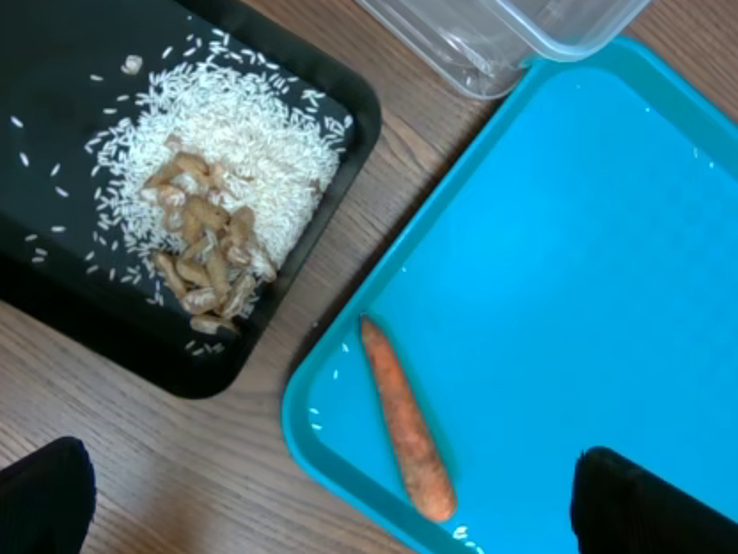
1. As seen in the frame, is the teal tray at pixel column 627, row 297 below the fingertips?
no
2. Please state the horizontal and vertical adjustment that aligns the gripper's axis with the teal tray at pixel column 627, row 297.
right by 17.4 cm; down by 9.5 cm
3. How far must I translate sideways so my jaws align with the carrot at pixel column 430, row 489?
right by 5.3 cm
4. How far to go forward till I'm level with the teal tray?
around 22.9 cm
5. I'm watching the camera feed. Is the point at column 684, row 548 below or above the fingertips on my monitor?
below
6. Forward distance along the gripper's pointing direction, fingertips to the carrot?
around 16.4 cm
